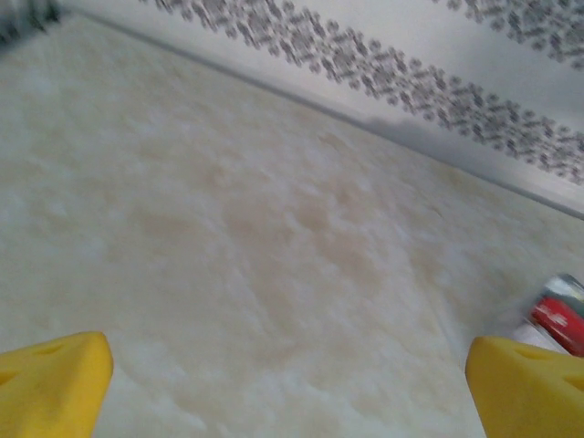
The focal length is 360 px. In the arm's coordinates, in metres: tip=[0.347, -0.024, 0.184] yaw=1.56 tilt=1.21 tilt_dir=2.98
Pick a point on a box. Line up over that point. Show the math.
Box: pixel (558, 310)
Going straight down, the gripper lands: below the image
Error right in the image ≈ 0.291 m
Error up in the image ≈ 0.113 m
Image right, in the arm's axes = (cos(yaw), sin(yaw)) = (cos(1.56), sin(1.56)) = (0.011, 1.000)
Image up, in the arm's axes = (-sin(yaw), cos(yaw)) = (-1.000, 0.011)
Move = error right × image right + error up × image up = 0.291 × (0.011, 1.000) + 0.113 × (-1.000, 0.011) = (-0.110, 0.292) m
New position = tip + move = (0.347, -0.024) + (-0.110, 0.292) = (0.237, 0.268) m
Length of the move = √((-0.110)² + 0.292²) = 0.312 m
Lined up before the move (within 0.02 m)? 0.312 ≥ 0.02, so no
